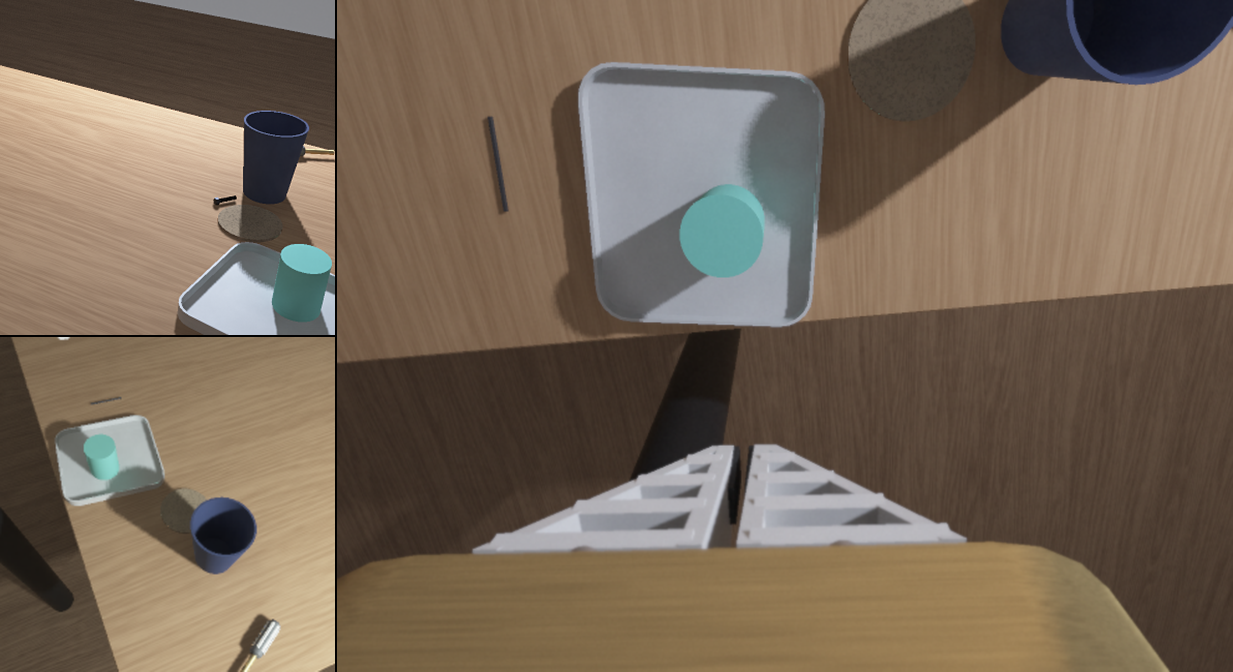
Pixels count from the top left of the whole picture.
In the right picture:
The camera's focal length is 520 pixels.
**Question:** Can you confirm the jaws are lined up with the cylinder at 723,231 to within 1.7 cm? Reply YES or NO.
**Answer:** NO

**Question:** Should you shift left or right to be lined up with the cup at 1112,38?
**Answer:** Right

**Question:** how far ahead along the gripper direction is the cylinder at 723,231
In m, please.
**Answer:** 0.227 m

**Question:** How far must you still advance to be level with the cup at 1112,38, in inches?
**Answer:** 10.4 in

